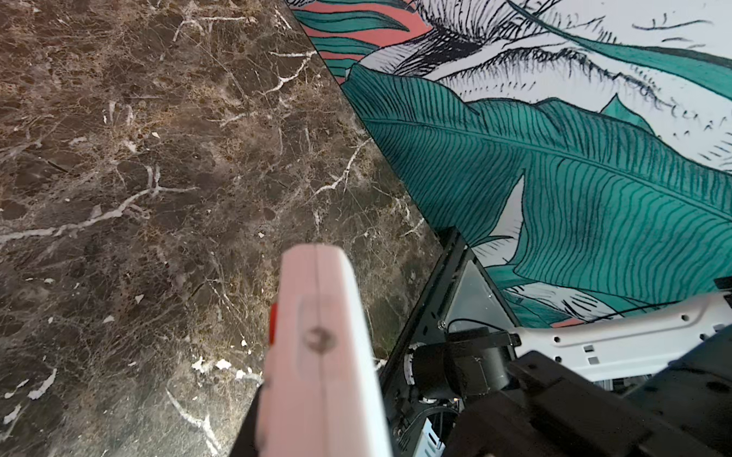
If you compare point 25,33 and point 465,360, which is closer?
point 25,33

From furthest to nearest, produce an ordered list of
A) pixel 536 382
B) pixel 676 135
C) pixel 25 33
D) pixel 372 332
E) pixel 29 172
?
pixel 676 135 > pixel 372 332 > pixel 25 33 > pixel 29 172 > pixel 536 382

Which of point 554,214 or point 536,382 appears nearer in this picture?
point 536,382

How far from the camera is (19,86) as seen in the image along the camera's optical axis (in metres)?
0.279

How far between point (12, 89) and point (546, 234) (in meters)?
0.768

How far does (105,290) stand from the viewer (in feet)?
0.960

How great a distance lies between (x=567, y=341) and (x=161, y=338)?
41.5cm

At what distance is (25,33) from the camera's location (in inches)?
11.50

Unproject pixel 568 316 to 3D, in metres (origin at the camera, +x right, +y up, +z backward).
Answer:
(0.366, -0.147, -0.764)

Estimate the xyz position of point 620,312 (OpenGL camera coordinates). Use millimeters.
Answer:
(426, -128, -719)

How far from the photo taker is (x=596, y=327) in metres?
0.435

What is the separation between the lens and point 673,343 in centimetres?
40.5

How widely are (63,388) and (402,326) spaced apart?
0.413 metres

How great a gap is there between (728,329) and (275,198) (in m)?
0.390

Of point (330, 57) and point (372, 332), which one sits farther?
point (330, 57)

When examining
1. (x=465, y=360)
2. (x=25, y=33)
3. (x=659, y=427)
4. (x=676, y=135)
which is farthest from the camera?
(x=676, y=135)

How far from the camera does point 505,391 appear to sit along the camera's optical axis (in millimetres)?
159

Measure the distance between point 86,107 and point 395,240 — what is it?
457 millimetres

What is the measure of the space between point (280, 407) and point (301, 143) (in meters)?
0.489

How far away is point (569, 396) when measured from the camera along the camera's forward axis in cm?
14.1

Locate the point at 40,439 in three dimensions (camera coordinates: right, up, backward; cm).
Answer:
(-23.0, -14.0, -24.1)

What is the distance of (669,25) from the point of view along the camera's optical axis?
1.636 ft

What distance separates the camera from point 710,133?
0.542m
